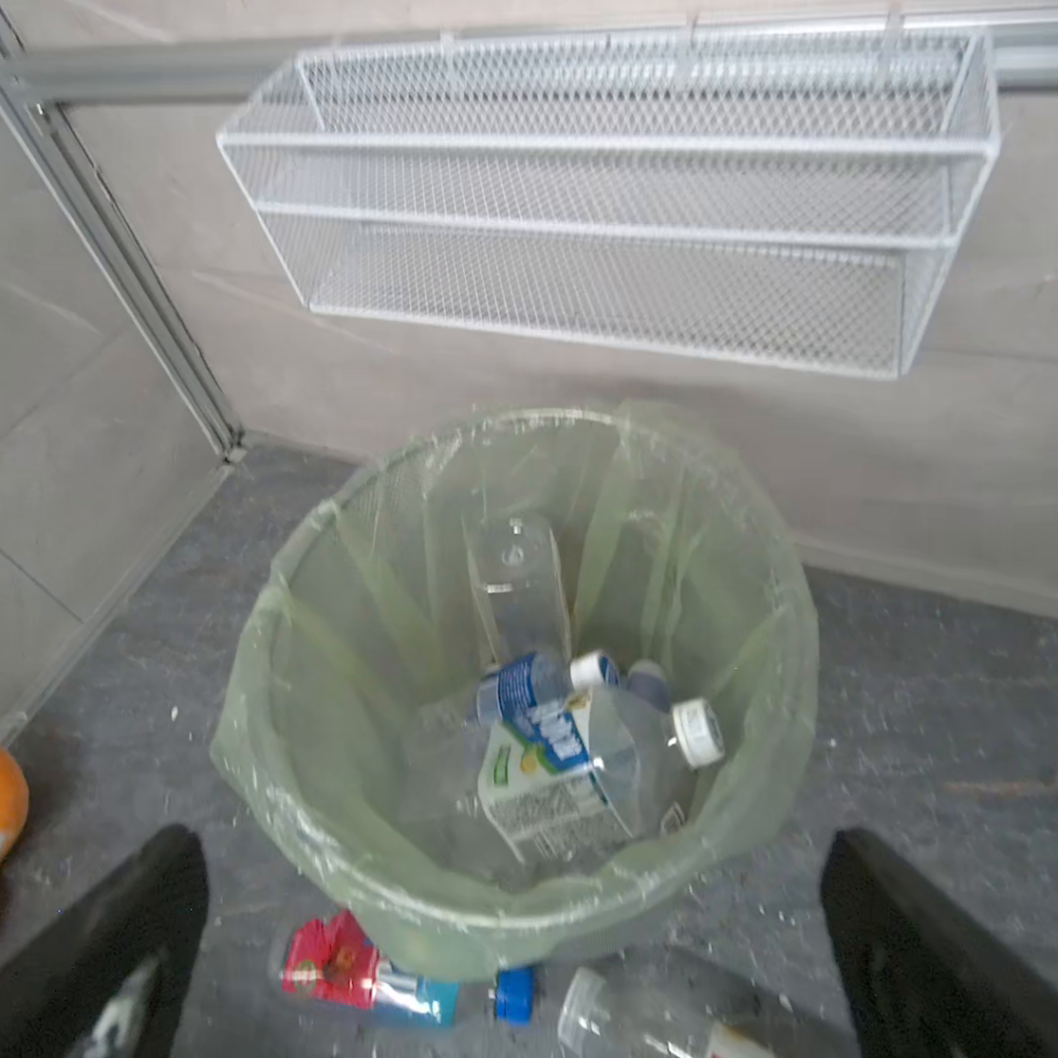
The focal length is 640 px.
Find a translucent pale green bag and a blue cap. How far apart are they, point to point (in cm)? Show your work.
Translucent pale green bag: pixel (686, 589), depth ~ 38.6 cm
Blue cap: pixel (515, 1012), depth ~ 40.6 cm
Offset in the image plane ~ 27.4 cm
Depth offset = 40.6 - 38.6 = 2.0 cm
Total distance = sqrt(offset in the image plane**2 + depth offset**2) = sqrt(27.4**2 + 2.0**2) = 27.5 cm
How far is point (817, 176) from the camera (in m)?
0.349
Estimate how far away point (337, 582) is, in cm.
36.5
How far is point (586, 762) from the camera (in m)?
0.337
